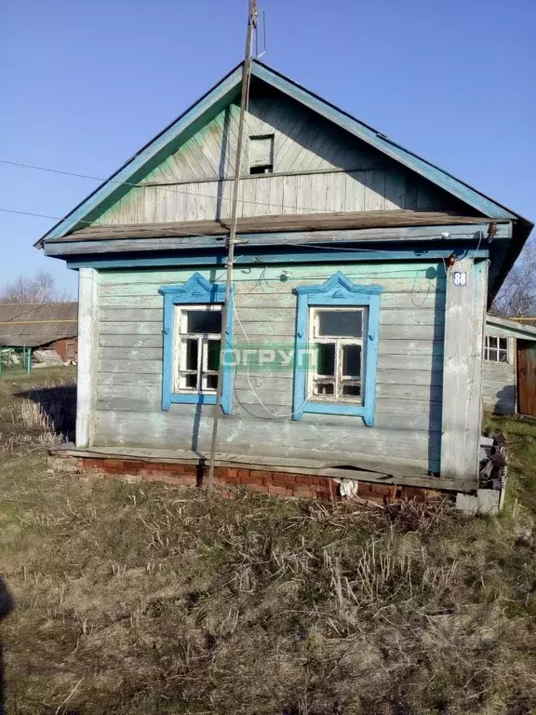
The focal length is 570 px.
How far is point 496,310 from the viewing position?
52656mm

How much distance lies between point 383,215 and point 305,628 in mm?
4484

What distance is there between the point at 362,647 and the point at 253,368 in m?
3.74

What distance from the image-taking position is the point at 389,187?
6715mm

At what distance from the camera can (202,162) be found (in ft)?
24.3

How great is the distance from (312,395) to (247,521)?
5.57ft

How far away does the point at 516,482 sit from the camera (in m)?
8.00

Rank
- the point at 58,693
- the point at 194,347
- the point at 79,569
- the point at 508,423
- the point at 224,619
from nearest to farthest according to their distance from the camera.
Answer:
1. the point at 58,693
2. the point at 224,619
3. the point at 79,569
4. the point at 194,347
5. the point at 508,423

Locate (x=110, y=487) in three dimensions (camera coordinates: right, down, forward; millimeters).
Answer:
(-1967, 1619, 7059)

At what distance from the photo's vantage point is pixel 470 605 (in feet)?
14.1

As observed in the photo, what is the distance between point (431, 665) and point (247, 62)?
612cm

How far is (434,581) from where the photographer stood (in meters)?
4.56

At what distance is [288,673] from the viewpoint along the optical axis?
11.7ft

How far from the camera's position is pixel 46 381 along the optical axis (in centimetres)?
2542

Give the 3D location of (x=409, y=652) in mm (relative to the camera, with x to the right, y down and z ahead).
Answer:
(939, 1948, 3744)

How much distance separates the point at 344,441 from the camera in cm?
659

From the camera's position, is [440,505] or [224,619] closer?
[224,619]

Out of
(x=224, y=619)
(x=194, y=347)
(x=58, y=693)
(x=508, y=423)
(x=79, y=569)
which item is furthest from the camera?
(x=508, y=423)

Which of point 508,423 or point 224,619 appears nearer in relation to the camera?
point 224,619

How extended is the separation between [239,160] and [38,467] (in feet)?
15.9

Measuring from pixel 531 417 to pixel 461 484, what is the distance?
10.1 meters

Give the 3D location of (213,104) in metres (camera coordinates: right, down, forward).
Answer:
(-0.68, -3.14, 7.02)
